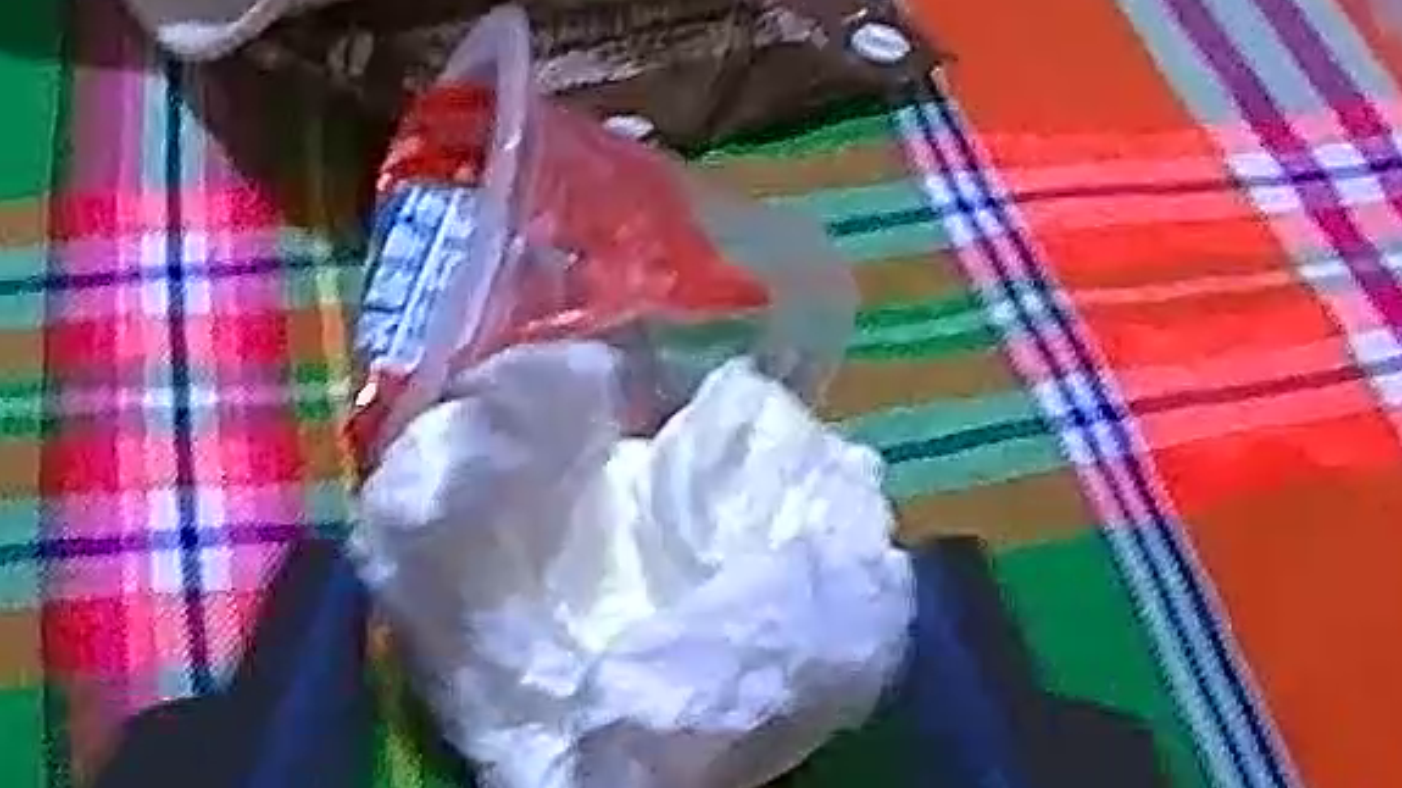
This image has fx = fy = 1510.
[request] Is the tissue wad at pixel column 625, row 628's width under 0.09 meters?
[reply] yes
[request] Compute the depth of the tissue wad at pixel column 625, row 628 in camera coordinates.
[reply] around 0.109 meters
